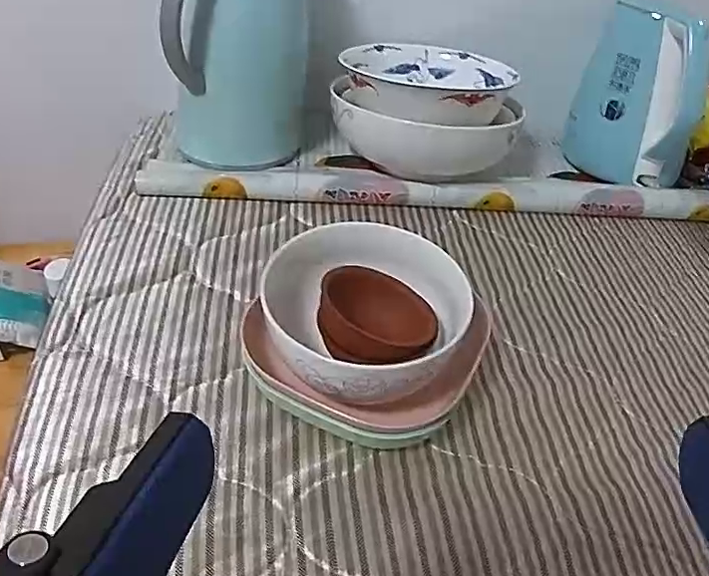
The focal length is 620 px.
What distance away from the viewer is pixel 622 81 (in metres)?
0.57

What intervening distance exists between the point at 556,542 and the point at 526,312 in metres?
0.20

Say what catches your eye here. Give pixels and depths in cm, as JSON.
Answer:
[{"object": "striped table", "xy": [557, 556], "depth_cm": 30.3}]

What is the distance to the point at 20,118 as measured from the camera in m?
0.65

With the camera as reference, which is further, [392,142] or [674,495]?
[392,142]

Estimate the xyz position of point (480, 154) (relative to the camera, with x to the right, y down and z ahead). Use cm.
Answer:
(11.3, -12.1, 54.2)

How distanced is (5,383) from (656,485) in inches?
23.49

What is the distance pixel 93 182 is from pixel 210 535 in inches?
21.43

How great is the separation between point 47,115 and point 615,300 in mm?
651

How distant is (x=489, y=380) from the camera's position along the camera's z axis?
0.41 metres

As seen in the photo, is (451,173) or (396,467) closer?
(396,467)

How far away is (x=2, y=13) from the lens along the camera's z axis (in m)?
0.56

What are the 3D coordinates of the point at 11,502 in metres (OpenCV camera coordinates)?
(-0.200, 0.123, 0.297)

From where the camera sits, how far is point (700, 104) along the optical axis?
19.78 inches

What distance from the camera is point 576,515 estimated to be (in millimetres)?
324

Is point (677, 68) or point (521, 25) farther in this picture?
point (521, 25)

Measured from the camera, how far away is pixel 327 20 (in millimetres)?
628

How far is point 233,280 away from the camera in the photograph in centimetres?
46.0
